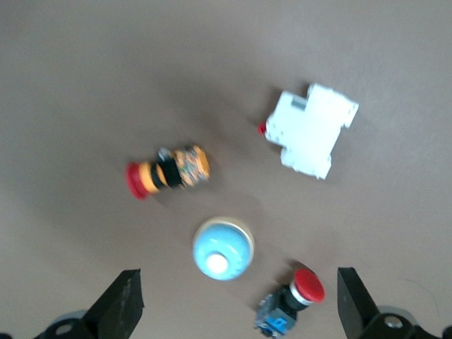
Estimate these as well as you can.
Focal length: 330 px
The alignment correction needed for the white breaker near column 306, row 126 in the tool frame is 2.0 inches to the right and 2.7 inches up.
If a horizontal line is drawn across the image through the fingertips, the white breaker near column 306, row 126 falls above it.
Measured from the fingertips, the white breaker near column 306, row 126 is 6.5 inches away.
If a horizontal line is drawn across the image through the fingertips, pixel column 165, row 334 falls below it.
